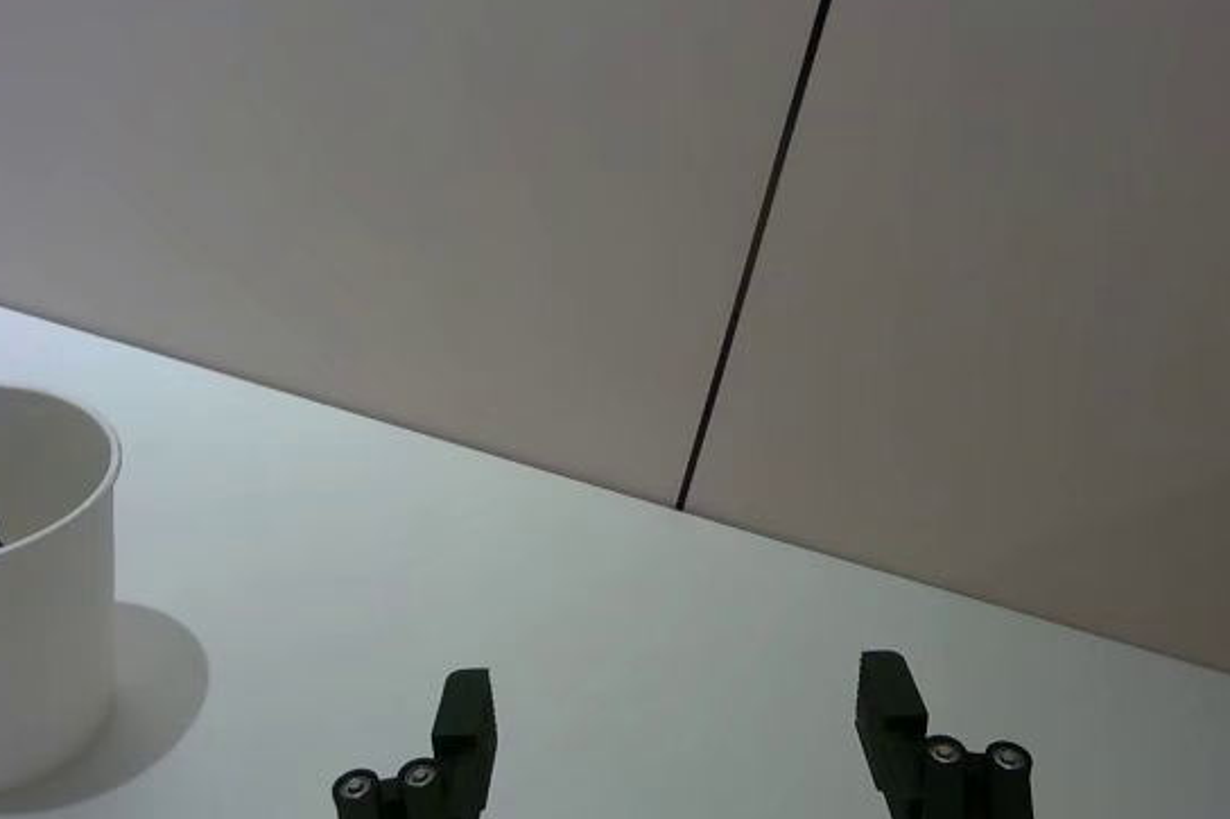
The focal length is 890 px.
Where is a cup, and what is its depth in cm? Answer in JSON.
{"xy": [16, 605], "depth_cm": 24.6}
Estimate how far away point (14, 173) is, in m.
0.461
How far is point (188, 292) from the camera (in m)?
0.482
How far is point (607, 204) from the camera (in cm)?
41.1
